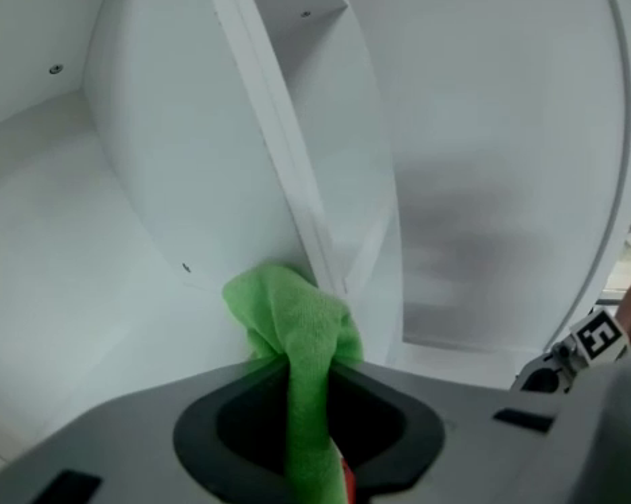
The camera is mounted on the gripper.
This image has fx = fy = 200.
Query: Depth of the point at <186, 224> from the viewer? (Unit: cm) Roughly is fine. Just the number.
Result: 16
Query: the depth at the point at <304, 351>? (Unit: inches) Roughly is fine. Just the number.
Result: 4
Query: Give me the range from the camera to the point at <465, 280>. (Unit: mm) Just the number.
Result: 650
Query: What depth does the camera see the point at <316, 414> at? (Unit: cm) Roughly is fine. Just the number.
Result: 9
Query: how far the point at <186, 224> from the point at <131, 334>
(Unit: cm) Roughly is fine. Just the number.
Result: 19
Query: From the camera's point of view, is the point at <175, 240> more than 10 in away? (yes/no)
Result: No
